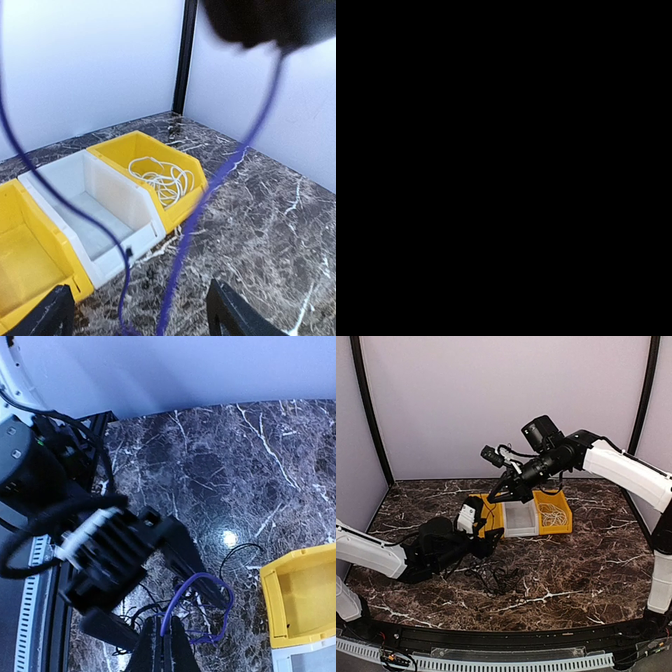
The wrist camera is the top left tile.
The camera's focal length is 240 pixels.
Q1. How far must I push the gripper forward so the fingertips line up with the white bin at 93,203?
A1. 269 mm

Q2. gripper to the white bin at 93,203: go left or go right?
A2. left

